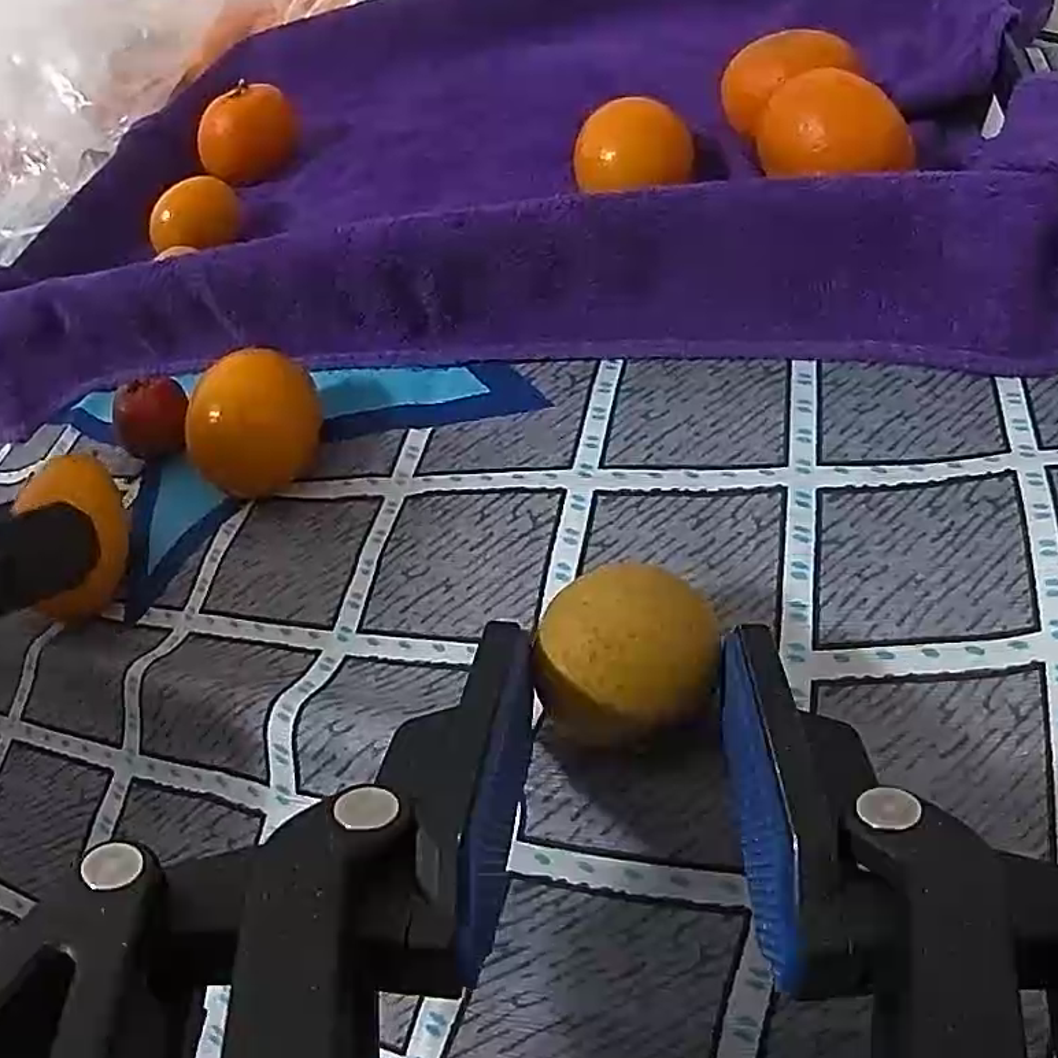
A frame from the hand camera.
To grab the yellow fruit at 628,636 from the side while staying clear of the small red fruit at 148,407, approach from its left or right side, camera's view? Right.
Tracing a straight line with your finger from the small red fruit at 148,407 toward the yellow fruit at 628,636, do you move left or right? Right.
